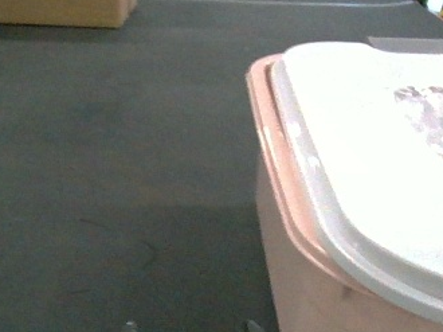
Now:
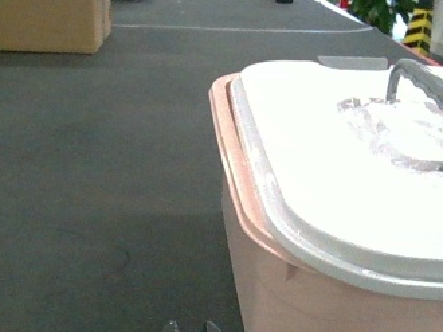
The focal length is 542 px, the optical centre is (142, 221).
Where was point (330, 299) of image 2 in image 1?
[389, 324]
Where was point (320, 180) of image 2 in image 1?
[380, 187]
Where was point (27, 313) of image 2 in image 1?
[47, 314]
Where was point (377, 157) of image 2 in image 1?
out of view
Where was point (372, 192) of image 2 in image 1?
[442, 203]
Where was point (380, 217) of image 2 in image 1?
out of view
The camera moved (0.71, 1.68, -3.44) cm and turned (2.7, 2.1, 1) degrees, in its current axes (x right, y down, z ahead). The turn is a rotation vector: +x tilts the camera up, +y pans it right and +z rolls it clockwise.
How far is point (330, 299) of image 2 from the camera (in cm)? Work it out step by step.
Match in image 1: (389, 324)
Lens distortion: small
Corrected for the turn = (389, 324) rotated by (-2.7, -2.1, -1) degrees = (370, 345)
Parallax in y = 345 - 299 = 46 px
Pixels from centre = 345 - 221 = 124 px
Depth = (focal length · move down - pixels from centre · move ahead) / parallax = (542 · 1.68 - 124 · (-3.44)) / 46 = (910.56 - (-426.56)) / 46 = 1337.12 / 46 = 29.1 cm
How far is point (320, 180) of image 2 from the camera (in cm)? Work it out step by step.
Match in image 1: (380, 187)
Lens distortion: small
Corrected for the turn = (380, 187) rotated by (-2.7, -2.1, -1) degrees = (356, 209)
Parallax in x = 356 - 320 = 36 px
Pixels from centre = 356 - 142 = 214 px
Depth = (focal length · move right - pixels from centre · move ahead) / parallax = (542 · 0.71 - 214 · (-3.44)) / 36 = (384.82 - (-736.16)) / 36 = 1120.98 / 36 = 31.1 cm
